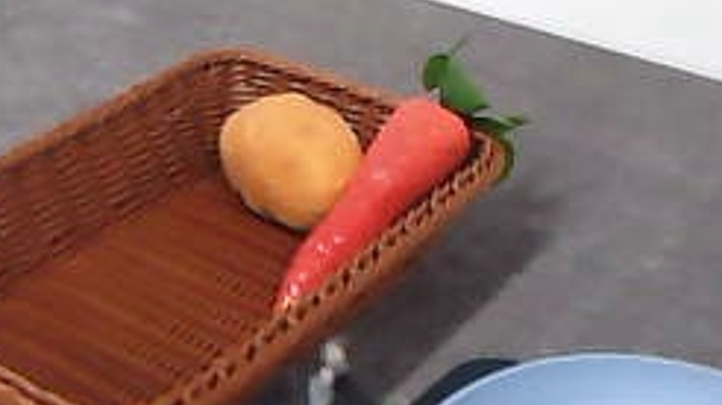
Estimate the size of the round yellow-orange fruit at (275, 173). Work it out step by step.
Real size ≈ 6.2 cm
Endpoints: (256, 213), (312, 101)
Apparent size = √((312 - 256)² + (213 - 101)²) = 125 px
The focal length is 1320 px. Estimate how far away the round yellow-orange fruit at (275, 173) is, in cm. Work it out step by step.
Distance = focal length · real size / apparent size = 1320 · 6.2 / 125 = 65.5 cm
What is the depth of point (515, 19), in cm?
90.8
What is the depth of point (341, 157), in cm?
63.0
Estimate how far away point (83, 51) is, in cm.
85.6
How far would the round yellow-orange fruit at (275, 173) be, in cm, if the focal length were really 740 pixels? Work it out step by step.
Distance = focal length · real size / apparent size = 740 · 6.2 / 125 = 36.7 cm
